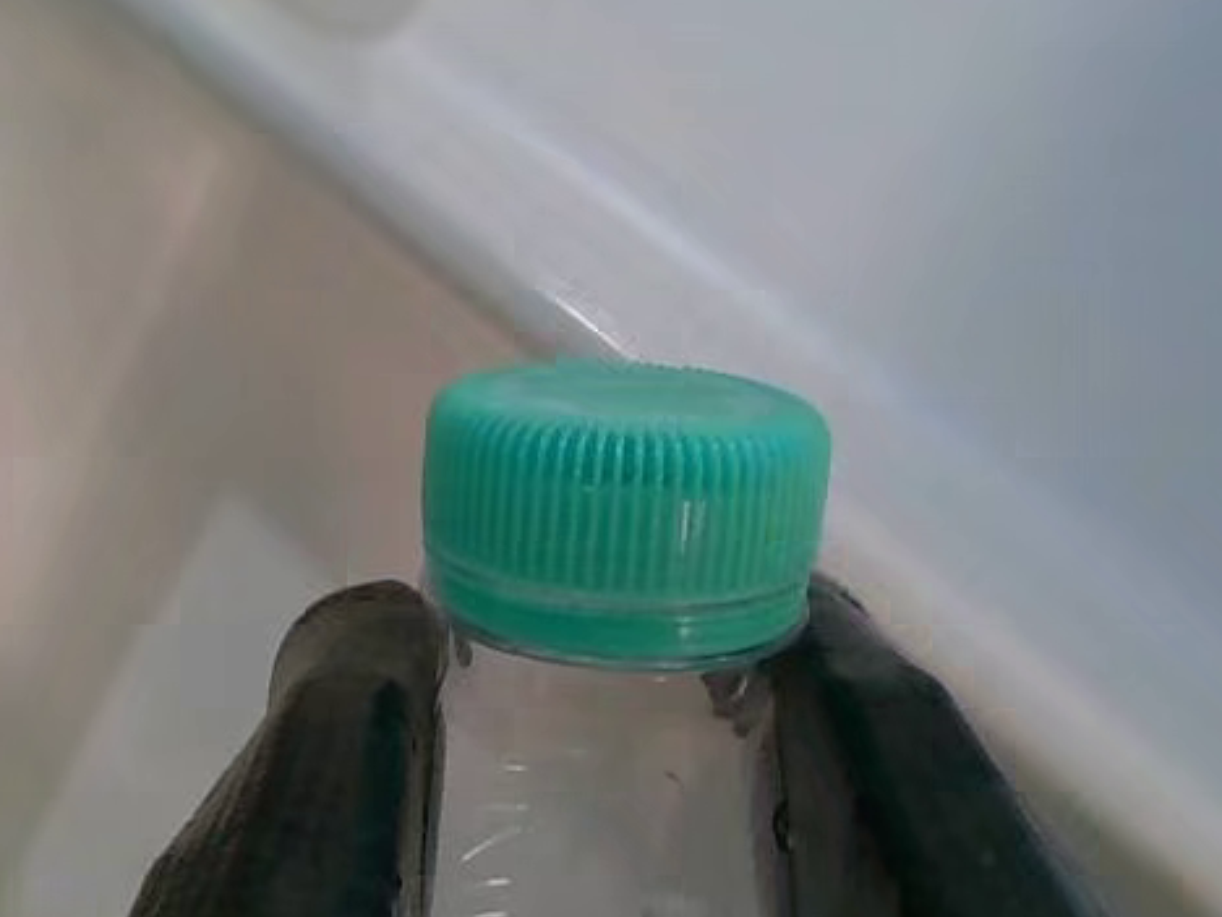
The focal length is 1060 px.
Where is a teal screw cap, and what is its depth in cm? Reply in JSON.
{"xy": [625, 513], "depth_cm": 7.1}
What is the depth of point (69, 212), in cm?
22.9
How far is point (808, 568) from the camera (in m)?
0.080
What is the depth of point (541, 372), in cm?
8.8
